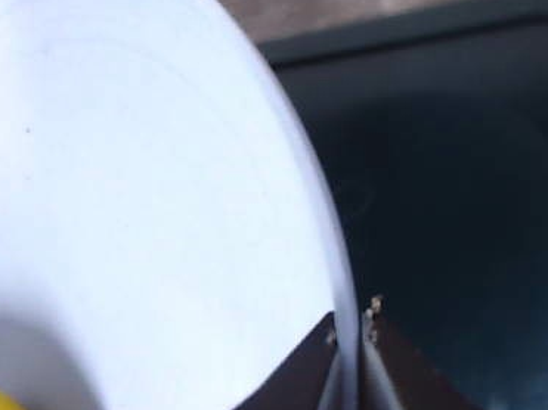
| pixel (364, 241) vs pixel (166, 214) farther | Pixel (364, 241) |
| larger camera distance pixel (458, 285) or pixel (312, 350) | Pixel (458, 285) |
| camera depth of pixel (192, 366) | 182 millimetres |
